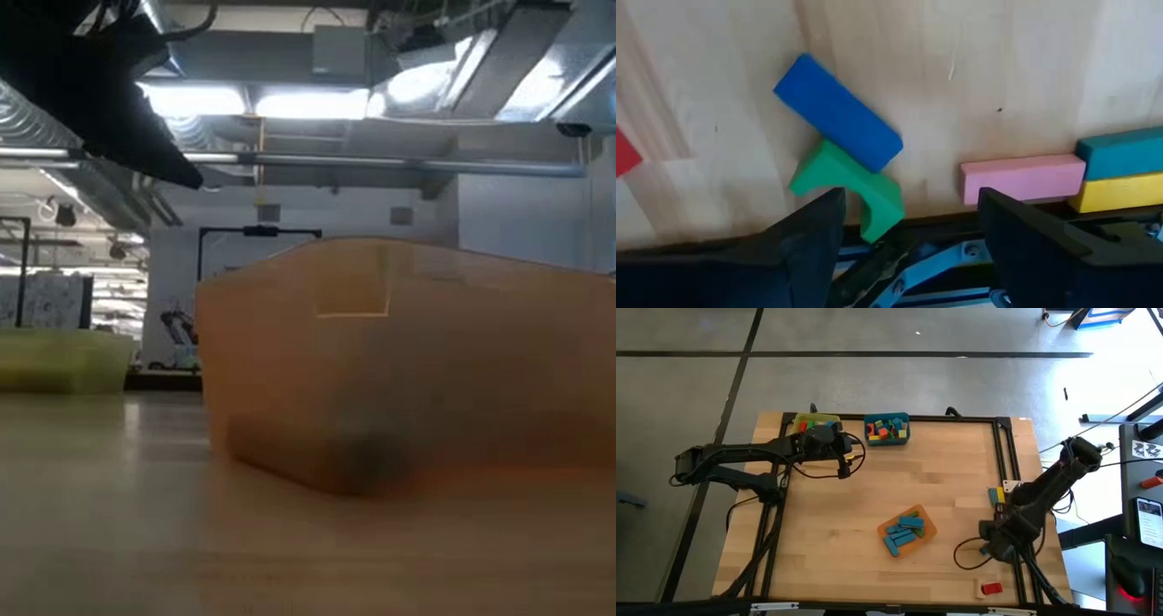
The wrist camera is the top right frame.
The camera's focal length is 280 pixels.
[request] what depth is the yellow block at (1120, 192) at
Use inches. Just the number.
[reply] 7.2
[request] how much do we translate the arm in the plane normal to the approach direction to target the red block at (624, 154)
Use inches. Just the number. Count right and down as positive.
[reply] -6.3, -0.1
[request] Could you estimate how far the red block at (624, 154) is from the camera in inches? Just the number.
[reply] 6.1
